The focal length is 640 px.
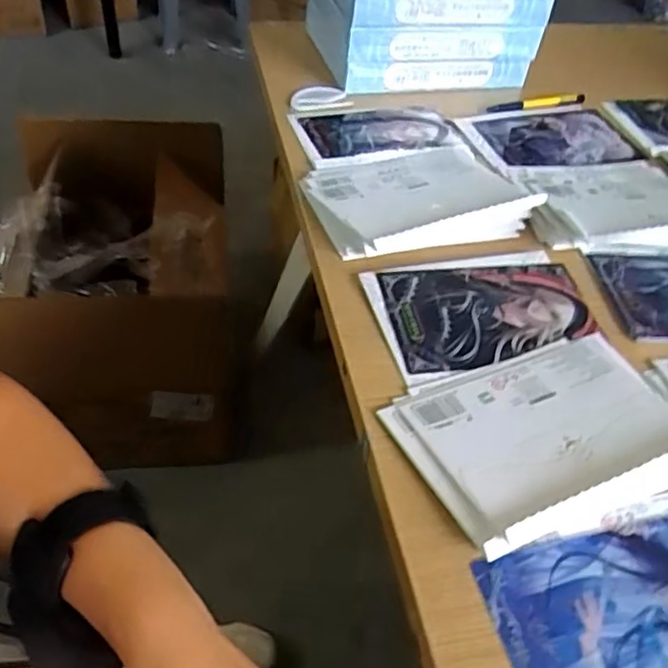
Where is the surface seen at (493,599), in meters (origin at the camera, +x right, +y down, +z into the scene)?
(0.091, 0.152, 0.364)

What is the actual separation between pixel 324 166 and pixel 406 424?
0.325 meters

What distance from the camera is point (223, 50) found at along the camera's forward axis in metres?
2.504

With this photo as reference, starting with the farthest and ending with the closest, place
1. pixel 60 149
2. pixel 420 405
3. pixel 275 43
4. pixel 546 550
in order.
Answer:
pixel 60 149
pixel 275 43
pixel 420 405
pixel 546 550

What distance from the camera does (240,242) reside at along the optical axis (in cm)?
166.6

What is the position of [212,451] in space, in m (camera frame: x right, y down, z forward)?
(-0.237, 0.229, 1.232)

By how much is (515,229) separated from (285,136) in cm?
26.3

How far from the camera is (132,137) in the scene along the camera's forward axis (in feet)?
4.182

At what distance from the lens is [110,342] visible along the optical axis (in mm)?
1016

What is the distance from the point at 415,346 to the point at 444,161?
0.254 metres

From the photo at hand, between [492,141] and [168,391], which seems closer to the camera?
[492,141]

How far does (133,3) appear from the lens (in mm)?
2524

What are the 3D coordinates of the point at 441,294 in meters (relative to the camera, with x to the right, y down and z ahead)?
(0.089, -0.032, 0.540)

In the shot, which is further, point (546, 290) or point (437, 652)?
point (546, 290)

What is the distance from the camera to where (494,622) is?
1.168ft

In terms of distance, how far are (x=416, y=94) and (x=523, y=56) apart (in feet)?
0.464

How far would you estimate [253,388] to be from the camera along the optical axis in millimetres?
1278

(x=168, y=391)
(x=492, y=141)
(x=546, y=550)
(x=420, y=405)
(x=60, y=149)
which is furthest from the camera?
(x=60, y=149)

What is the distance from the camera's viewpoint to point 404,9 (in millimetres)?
740

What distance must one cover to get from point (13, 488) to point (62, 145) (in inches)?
45.60

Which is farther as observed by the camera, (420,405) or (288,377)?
(288,377)

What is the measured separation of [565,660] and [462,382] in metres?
0.193

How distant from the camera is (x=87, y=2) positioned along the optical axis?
2.476m
